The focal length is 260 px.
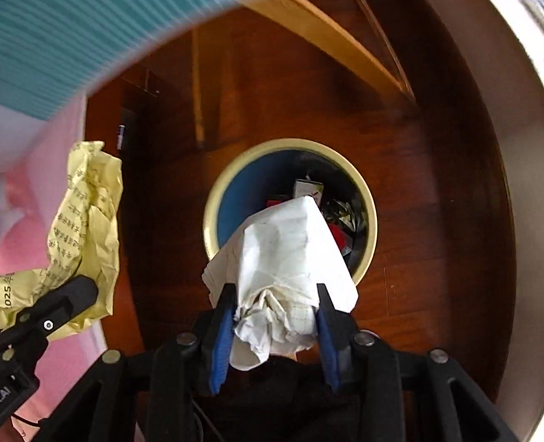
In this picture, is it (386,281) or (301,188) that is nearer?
(301,188)

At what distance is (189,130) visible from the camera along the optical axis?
0.676m

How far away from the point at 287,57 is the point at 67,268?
697 millimetres

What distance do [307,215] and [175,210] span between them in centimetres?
63.3

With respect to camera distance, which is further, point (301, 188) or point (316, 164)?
point (301, 188)

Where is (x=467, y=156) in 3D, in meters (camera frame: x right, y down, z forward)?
(0.462, -0.156, 0.462)

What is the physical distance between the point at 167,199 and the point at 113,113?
0.296 meters

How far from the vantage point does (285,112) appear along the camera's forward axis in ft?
1.946

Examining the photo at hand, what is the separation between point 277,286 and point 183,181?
64.4 cm

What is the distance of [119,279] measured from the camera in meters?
0.526

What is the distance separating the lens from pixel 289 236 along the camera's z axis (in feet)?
0.383

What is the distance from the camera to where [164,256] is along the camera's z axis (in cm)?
69.7

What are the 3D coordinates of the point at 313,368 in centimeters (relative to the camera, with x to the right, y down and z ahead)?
(9.8, 35.3, 53.5)

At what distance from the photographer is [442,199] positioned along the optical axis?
487mm

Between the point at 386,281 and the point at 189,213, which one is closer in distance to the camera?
the point at 386,281

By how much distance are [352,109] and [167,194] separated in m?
0.546

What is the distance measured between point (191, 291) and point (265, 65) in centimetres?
66.2

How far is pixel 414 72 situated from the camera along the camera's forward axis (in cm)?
49.6

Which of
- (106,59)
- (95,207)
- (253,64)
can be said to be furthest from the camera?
(253,64)

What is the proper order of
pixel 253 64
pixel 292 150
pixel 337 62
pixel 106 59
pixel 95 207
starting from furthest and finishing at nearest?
1. pixel 253 64
2. pixel 337 62
3. pixel 292 150
4. pixel 95 207
5. pixel 106 59

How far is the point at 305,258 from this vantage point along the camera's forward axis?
10.7 cm

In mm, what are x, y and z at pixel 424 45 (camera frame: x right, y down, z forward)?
(412, -480, 481)

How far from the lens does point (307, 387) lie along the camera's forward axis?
451 mm
